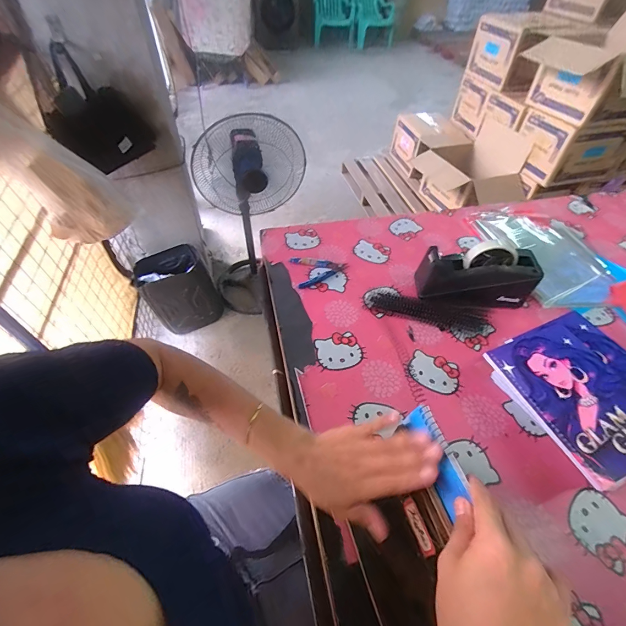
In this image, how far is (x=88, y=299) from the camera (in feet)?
3.564

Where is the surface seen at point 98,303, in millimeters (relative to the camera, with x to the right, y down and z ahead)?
(-732, -31, 1139)

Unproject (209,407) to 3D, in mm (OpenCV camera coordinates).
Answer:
(-126, 115, 407)

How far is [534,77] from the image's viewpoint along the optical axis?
1.925m

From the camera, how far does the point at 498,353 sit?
49.6 centimetres

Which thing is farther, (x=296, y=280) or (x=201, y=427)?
(x=201, y=427)

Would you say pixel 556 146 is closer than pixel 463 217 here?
No

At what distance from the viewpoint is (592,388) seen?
46.0 centimetres

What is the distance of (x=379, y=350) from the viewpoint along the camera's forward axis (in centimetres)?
58.9

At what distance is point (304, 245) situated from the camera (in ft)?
2.529

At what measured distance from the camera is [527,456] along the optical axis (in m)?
0.478

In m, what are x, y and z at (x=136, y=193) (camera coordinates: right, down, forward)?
(-0.693, -0.469, 1.310)

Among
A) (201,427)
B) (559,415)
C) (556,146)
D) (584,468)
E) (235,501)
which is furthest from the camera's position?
(556,146)

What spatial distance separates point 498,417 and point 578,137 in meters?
1.992

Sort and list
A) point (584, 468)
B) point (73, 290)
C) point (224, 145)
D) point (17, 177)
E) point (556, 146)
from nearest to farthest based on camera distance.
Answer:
point (584, 468) → point (17, 177) → point (73, 290) → point (224, 145) → point (556, 146)

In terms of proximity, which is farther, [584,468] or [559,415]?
[559,415]

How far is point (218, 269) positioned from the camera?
2.047 meters

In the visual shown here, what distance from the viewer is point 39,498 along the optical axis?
180mm

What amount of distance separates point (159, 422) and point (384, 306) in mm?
1159

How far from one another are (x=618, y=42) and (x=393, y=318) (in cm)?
242.9

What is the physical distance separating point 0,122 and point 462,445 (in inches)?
47.08

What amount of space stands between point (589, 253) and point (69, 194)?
1.328 m

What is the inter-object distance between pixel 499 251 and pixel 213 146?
1069 mm
